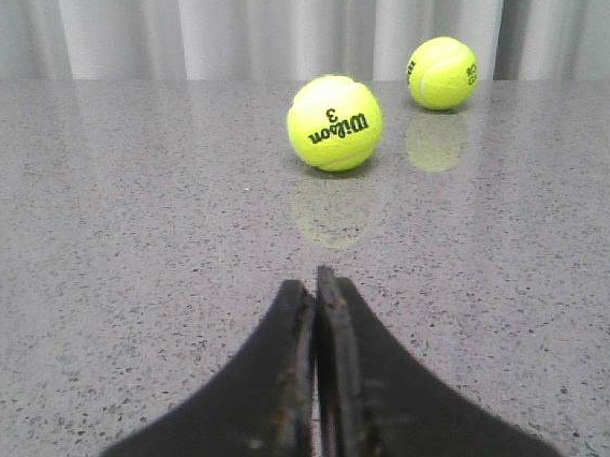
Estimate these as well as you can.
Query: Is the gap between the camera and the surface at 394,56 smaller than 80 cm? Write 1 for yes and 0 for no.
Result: 1
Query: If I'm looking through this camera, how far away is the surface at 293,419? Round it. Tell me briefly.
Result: Maybe 7 cm.
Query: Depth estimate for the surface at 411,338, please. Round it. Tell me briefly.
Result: Somewhere near 22 cm.
